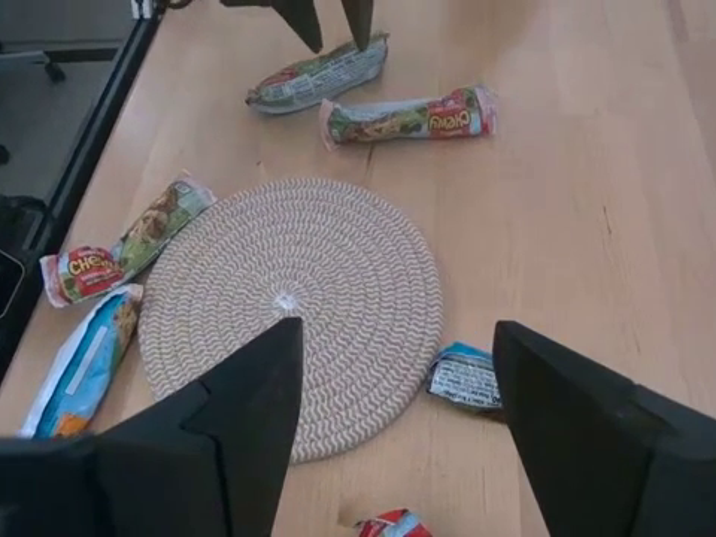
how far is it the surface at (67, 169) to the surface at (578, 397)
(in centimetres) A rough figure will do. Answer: 44cm.
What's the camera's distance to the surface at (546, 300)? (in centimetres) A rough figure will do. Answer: 30cm.
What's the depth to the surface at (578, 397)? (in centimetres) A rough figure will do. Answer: 7cm.
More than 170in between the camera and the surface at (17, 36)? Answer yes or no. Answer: No.
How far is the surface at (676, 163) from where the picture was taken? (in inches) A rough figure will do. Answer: 13in.
